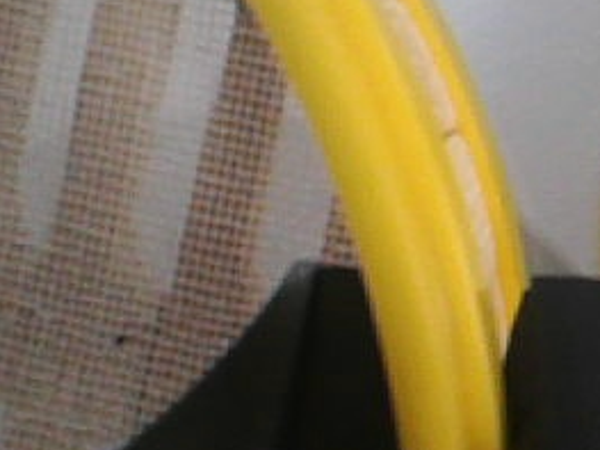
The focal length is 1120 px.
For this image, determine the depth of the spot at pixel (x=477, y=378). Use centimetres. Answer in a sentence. The estimated depth of the spot at pixel (x=477, y=378) from the camera is 9.0cm.
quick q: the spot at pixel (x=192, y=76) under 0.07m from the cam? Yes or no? No.
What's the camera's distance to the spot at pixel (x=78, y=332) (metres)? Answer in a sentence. Relative to the camera, the spot at pixel (x=78, y=332) sits at a depth of 0.178m.
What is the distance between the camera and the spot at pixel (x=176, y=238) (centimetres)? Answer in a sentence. From the lens, the spot at pixel (x=176, y=238) is about 17.2cm away.
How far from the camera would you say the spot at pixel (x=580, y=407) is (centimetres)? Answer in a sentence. From where the picture was taken, the spot at pixel (x=580, y=407) is about 9.1cm away.
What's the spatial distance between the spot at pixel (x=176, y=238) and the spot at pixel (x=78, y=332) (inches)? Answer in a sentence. Measured in 3D, the distance from the spot at pixel (x=176, y=238) to the spot at pixel (x=78, y=332) is 0.8in.
